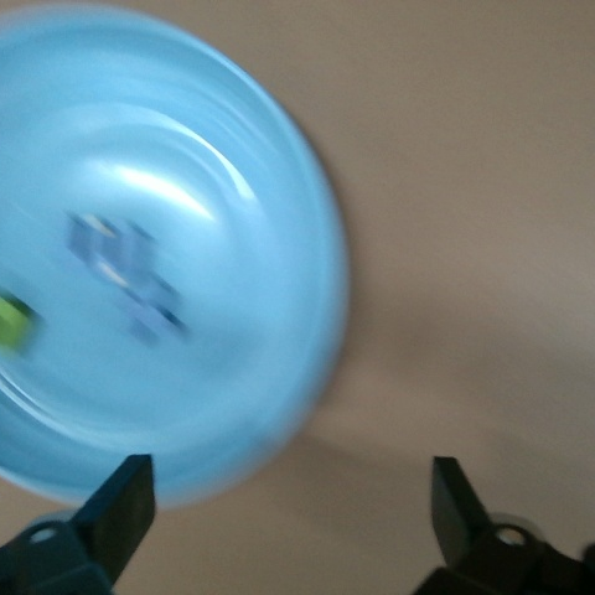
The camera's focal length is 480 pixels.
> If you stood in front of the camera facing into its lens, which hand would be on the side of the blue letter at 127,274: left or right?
right
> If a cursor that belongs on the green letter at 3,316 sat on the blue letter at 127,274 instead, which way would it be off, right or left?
right
